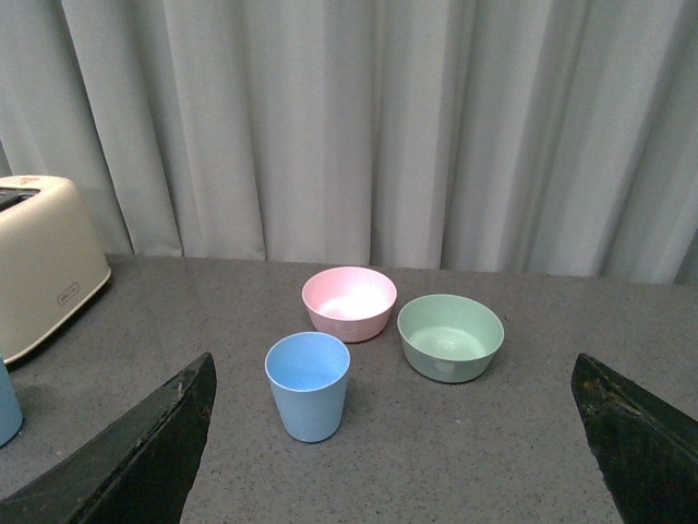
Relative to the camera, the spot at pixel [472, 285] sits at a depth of 0.651 m.
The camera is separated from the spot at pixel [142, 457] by 0.070 m.
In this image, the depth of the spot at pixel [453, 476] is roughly 0.378 m.
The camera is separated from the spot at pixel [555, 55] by 0.546 m.
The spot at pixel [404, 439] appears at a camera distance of 0.412 m.
